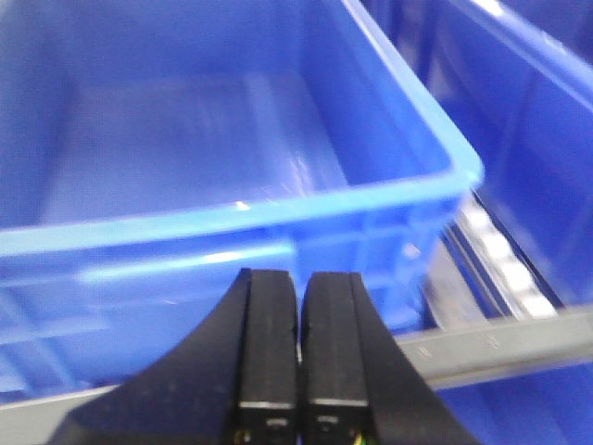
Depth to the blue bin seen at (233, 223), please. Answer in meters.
0.217 m.
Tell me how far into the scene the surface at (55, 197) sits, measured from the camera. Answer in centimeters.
It's 46.1 cm away.
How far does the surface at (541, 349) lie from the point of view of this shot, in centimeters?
I'd estimate 35.5 cm.
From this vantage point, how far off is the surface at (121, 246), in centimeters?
Around 21.8 cm.
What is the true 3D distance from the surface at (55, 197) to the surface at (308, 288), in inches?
My estimate is 16.7 in.
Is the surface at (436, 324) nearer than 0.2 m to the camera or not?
no
